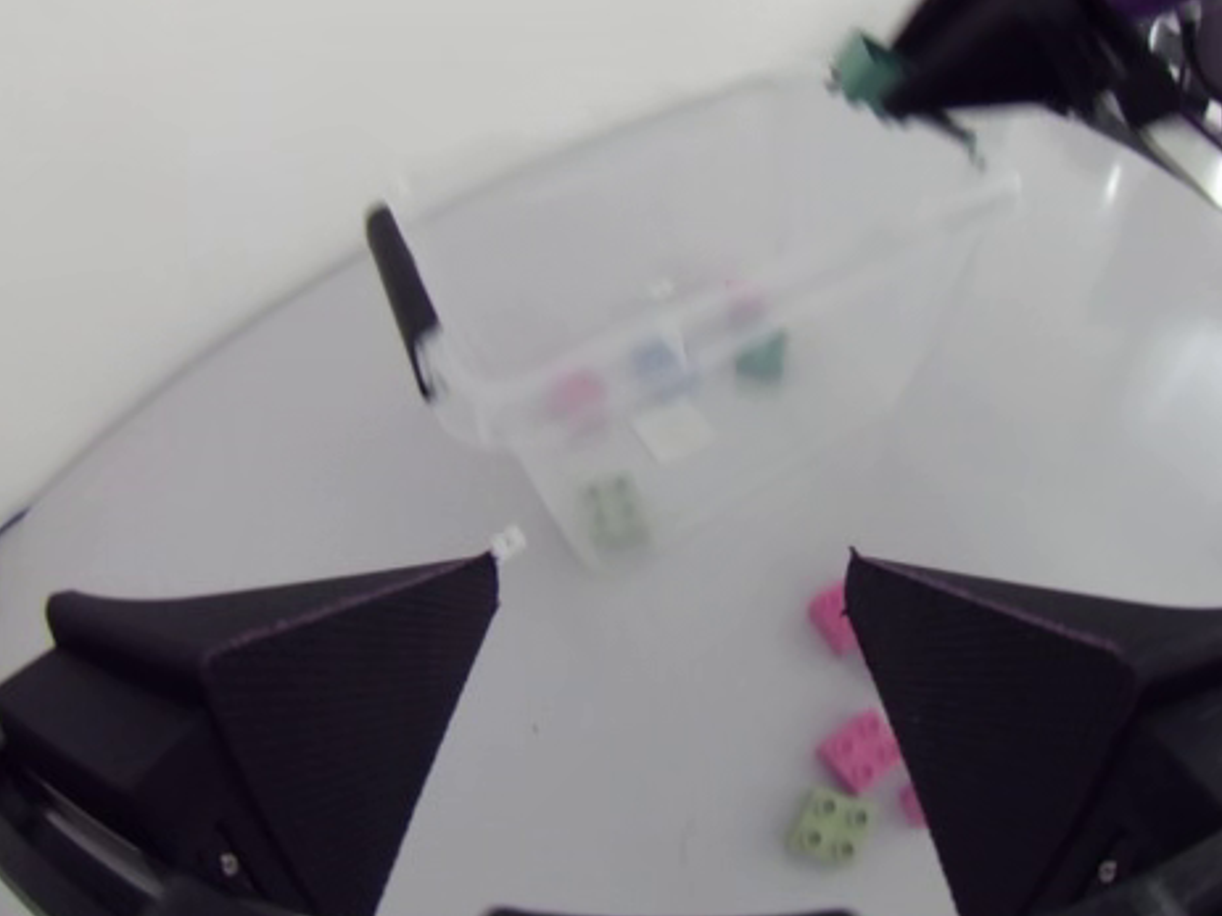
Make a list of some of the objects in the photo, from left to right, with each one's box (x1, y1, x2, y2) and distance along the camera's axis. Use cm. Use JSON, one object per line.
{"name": "pink toy block", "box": [549, 370, 607, 417], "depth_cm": 17.3}
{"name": "pink toy block", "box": [723, 280, 765, 327], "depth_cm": 19.0}
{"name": "pink toy block", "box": [808, 583, 858, 655], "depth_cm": 27.9}
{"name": "pink toy block", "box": [818, 710, 900, 795], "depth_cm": 23.2}

